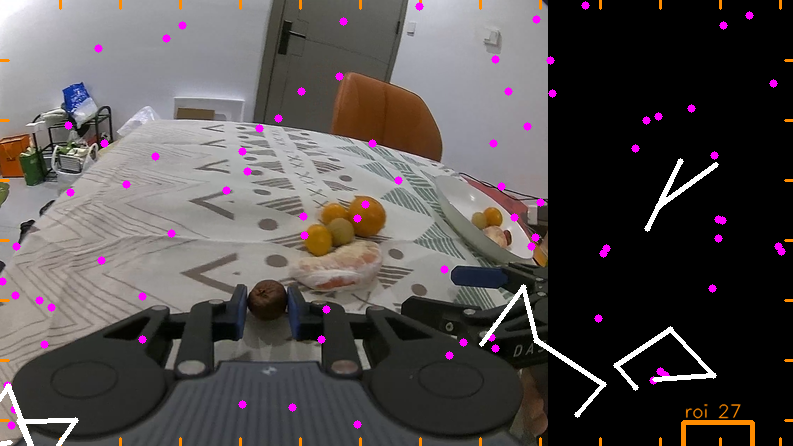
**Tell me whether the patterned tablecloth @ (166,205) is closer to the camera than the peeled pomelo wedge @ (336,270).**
no

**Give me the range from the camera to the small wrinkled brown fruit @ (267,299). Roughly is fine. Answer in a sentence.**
The depth of the small wrinkled brown fruit @ (267,299) is 132 mm.

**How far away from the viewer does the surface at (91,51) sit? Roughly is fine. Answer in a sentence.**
The distance from the camera to the surface at (91,51) comes out to 1150 mm.

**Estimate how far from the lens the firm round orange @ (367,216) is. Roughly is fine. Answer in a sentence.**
Along the camera's viewing axis, the firm round orange @ (367,216) is 242 mm out.

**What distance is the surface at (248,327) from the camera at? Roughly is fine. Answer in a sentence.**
Measured from the camera, the surface at (248,327) is 155 mm away.

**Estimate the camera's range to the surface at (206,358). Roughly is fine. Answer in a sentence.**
The estimated depth of the surface at (206,358) from the camera is 63 mm.

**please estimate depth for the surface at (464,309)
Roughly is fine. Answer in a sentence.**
From where the picture was taken, the surface at (464,309) is about 111 mm away.

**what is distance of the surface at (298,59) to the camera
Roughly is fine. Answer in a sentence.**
The surface at (298,59) is at a depth of 1430 mm.

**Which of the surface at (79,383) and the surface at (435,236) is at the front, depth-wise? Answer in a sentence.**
Measured from the camera, the closer of the surface at (79,383) and the surface at (435,236) is the surface at (79,383).

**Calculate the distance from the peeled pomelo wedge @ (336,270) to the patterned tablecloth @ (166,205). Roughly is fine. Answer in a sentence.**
The straight-line distance between the peeled pomelo wedge @ (336,270) and the patterned tablecloth @ (166,205) is 166 mm.

